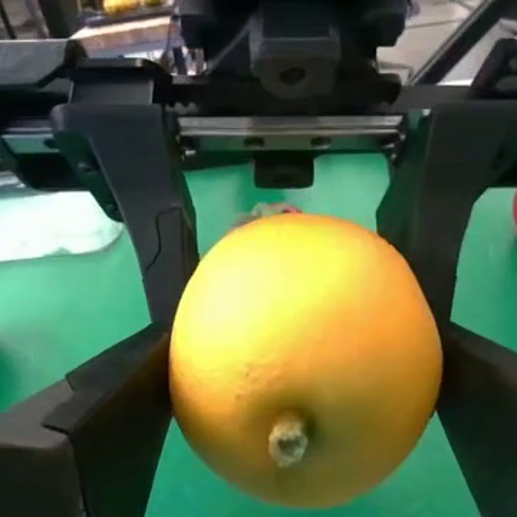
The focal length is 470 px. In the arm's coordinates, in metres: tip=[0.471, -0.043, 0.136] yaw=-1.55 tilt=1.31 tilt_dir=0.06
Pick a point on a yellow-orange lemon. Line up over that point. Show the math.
Yellow-orange lemon: at (305, 361)
Going straight down, the gripper lands at: (307, 344)
Offset right in the image ≈ -0.001 m
Offset up in the image ≈ -0.026 m
Image right, in the arm's axes = (cos(yaw), sin(yaw)) = (cos(-1.55), sin(-1.55)) = (0.021, -1.000)
Image up, in the arm's axes = (-sin(yaw), cos(yaw)) = (1.000, 0.021)
Move = offset right × image right + offset up × image up = -0.001 × (0.021, -1.000) + (-0.026) × (1.000, 0.021) = (-0.026, 0.000) m
Target = tip + move = (0.471, -0.043) + (-0.026, 0.000) = (0.445, -0.043) m
Distance to move = √((-0.026)² + 0.000²) = 0.026 m
Lined up already (within 0.02 m)? 0.026 ≥ 0.02, so no
